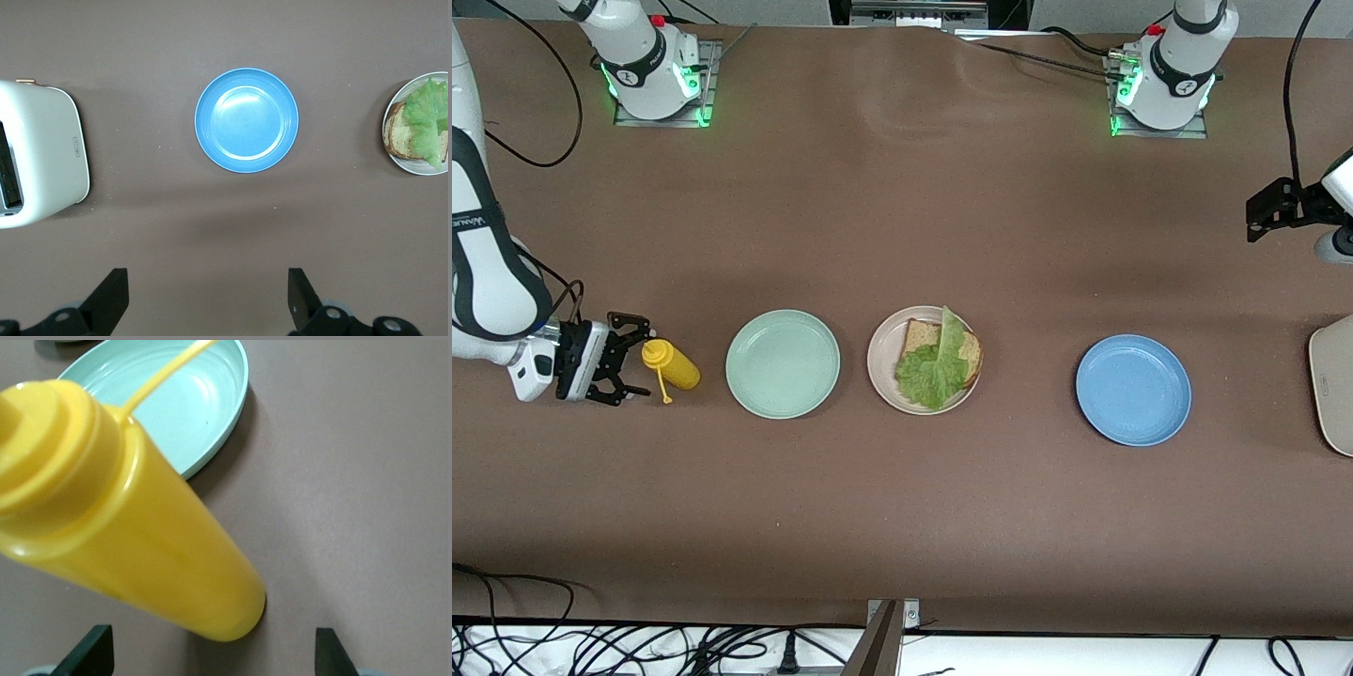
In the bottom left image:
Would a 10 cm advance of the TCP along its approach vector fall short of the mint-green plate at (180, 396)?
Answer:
yep
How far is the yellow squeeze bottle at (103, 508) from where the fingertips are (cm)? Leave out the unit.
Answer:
10.8
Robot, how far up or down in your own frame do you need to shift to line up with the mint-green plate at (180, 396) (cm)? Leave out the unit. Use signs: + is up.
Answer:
13.9
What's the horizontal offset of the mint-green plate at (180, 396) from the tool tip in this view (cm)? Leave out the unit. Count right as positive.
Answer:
-3.8
